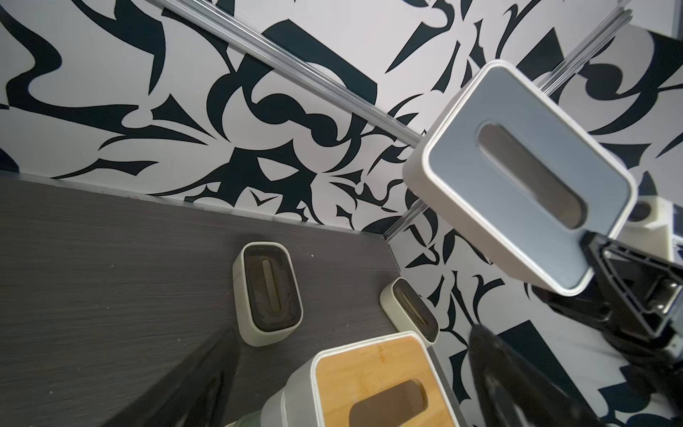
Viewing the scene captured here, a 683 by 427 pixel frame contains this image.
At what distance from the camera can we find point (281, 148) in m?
0.607

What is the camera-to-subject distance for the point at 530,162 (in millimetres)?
216

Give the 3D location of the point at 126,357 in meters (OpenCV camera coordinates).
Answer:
(-0.346, 0.222, 0.373)

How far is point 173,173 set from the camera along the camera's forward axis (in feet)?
1.799

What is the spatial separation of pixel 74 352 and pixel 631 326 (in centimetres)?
66.3

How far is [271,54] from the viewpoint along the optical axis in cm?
42.9

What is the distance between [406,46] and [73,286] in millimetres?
739

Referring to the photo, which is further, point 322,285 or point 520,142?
point 322,285

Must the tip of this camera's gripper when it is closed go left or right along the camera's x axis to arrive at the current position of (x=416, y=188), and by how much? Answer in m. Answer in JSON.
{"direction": "right", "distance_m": 0.068}

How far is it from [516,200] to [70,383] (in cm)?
58.8

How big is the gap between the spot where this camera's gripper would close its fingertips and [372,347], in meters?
0.210

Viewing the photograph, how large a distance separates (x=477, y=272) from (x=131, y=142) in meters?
0.991

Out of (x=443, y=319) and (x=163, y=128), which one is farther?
(x=443, y=319)

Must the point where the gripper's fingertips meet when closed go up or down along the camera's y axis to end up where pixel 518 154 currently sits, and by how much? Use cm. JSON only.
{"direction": "up", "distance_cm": 9.3}

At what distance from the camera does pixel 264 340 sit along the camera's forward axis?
467 millimetres

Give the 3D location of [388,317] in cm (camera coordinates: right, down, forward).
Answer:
(13.2, 33.7, 76.5)

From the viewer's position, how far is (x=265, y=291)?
504 millimetres

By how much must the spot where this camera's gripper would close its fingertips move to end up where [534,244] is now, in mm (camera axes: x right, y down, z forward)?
(161, -18, 112)

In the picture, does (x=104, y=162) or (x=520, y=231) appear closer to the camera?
(x=520, y=231)

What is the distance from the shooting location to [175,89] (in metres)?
0.437

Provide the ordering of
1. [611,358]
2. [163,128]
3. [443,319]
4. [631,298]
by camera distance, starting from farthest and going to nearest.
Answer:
[443,319] > [611,358] > [163,128] > [631,298]

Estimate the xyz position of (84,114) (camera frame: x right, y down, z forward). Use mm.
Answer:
(-460, -148, 416)

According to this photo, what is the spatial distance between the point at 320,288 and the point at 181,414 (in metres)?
0.637

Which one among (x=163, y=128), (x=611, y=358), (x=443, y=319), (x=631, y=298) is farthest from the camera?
(x=443, y=319)

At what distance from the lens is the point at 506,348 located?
79 millimetres

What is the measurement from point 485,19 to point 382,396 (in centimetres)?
69.8

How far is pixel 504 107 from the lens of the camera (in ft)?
0.696
